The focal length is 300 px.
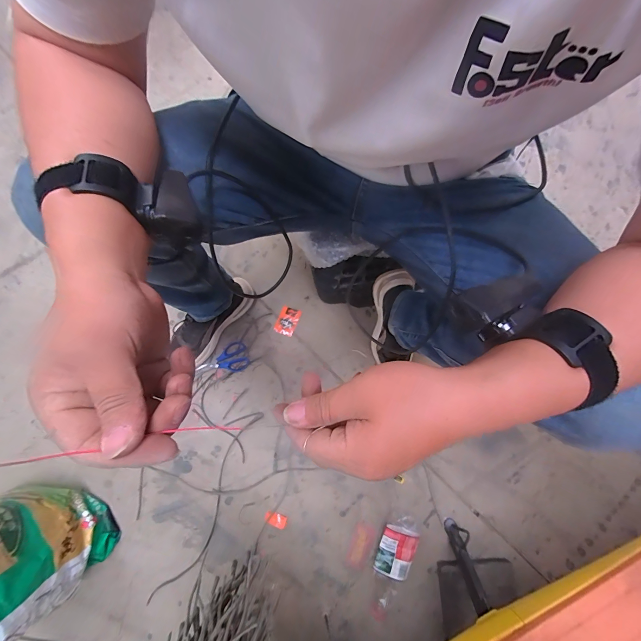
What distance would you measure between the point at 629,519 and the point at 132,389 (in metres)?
1.028

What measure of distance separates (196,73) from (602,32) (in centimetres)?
107.0

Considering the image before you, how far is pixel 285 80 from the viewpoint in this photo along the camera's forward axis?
22.8 centimetres

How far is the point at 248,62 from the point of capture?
226 millimetres

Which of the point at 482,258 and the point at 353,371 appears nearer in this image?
the point at 482,258

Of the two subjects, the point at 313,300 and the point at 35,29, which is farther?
the point at 313,300

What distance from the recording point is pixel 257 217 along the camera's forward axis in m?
0.384

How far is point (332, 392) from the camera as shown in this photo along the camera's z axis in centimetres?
20.4

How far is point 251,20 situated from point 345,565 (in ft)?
2.926

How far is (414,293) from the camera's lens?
1.878ft

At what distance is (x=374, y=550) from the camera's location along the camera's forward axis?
26.50 inches

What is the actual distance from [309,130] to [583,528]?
967mm

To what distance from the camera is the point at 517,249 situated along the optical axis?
0.310m

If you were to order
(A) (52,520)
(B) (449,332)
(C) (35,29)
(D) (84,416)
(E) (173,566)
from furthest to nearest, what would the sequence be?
(E) (173,566), (A) (52,520), (B) (449,332), (C) (35,29), (D) (84,416)

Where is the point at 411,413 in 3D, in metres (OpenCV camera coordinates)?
(0.053, 0.054, 0.178)

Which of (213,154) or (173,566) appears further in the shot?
(173,566)

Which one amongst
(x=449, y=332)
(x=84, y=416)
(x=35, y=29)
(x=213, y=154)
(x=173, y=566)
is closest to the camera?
(x=84, y=416)

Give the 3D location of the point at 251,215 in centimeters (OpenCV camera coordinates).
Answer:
(-8.6, -13.1, 38.0)

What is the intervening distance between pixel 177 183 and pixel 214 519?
2.374ft

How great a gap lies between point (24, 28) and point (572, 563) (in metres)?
1.162

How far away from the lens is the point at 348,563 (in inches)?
26.75

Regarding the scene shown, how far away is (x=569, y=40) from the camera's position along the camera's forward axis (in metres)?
0.149

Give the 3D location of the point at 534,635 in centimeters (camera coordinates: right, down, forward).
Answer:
(31.6, 46.4, 44.9)
